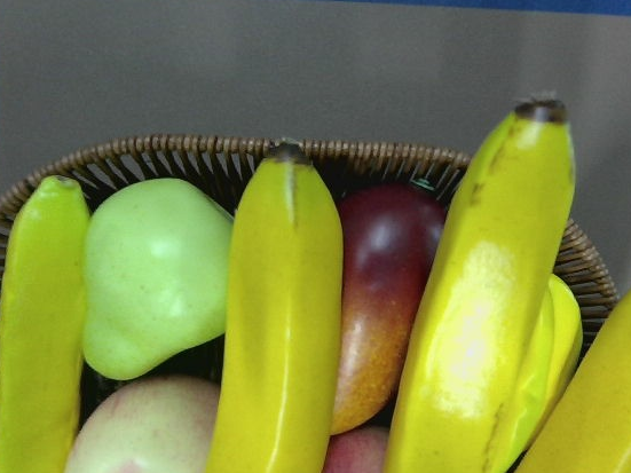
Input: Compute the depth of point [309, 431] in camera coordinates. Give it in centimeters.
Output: 18.8
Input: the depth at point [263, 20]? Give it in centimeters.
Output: 24.9
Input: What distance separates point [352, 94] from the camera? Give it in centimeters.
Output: 25.4
